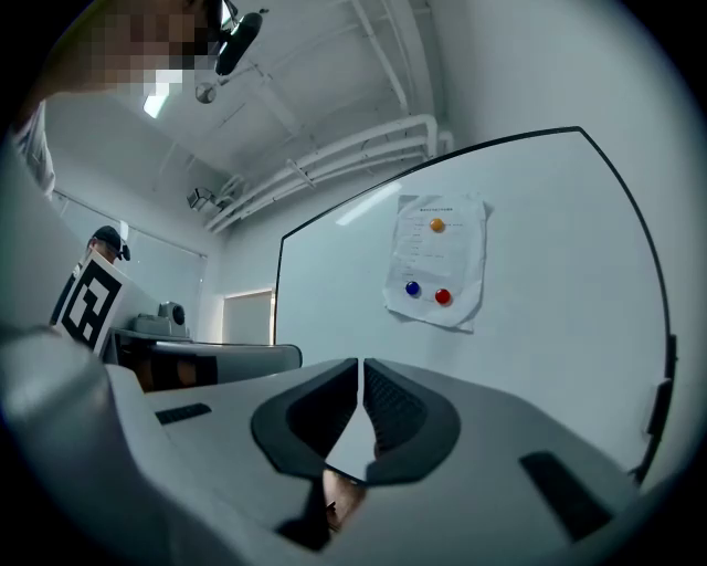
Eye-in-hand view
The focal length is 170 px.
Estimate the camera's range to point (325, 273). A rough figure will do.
529 millimeters
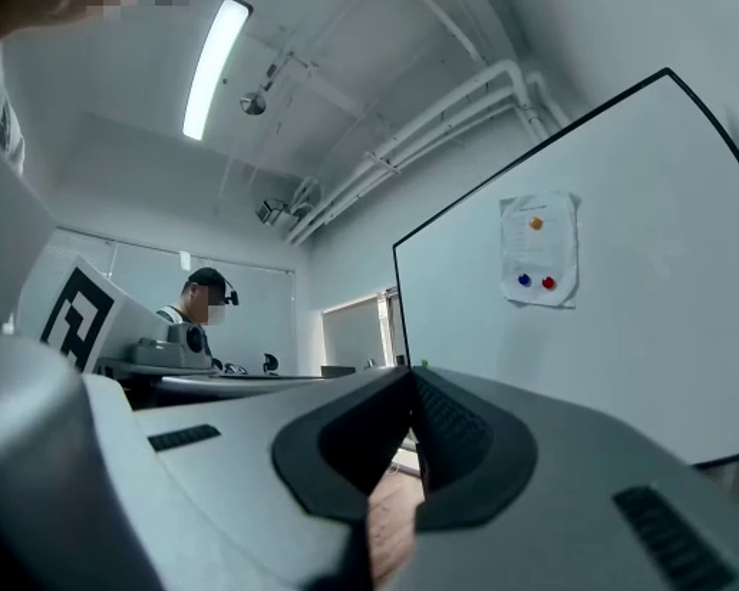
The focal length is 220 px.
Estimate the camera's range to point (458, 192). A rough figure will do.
1572 millimeters
